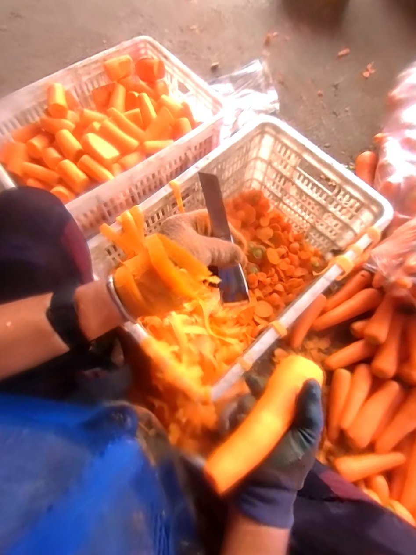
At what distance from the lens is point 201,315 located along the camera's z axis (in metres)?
0.635

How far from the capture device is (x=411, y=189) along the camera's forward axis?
72.6 cm

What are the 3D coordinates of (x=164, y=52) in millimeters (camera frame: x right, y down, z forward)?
(-109, -570, 739)

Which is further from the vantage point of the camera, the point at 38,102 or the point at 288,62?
the point at 288,62

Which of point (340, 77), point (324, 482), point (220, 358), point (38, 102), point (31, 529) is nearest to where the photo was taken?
point (31, 529)

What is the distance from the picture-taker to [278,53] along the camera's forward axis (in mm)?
1157

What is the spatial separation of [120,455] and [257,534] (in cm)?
17.1

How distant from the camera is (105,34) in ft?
3.800

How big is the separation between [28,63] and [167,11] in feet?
1.952

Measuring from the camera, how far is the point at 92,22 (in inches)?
44.57

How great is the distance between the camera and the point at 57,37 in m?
1.111

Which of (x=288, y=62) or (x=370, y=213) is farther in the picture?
(x=288, y=62)

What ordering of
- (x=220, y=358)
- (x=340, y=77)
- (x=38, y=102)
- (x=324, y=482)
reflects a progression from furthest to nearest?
(x=340, y=77)
(x=38, y=102)
(x=220, y=358)
(x=324, y=482)

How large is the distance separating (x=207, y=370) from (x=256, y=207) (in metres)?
0.482

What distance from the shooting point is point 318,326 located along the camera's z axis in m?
0.773

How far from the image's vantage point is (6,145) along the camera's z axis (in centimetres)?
68.4

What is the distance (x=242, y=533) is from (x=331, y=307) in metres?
0.612

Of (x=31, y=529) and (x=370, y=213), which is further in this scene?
(x=370, y=213)

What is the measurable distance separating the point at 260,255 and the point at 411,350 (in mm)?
407

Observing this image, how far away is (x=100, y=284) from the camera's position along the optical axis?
0.306 metres

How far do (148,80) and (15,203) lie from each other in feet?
1.869

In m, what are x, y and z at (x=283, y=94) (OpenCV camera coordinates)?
(0.273, -0.663, 1.060)

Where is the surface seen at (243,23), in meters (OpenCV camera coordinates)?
(0.148, -1.046, 1.205)
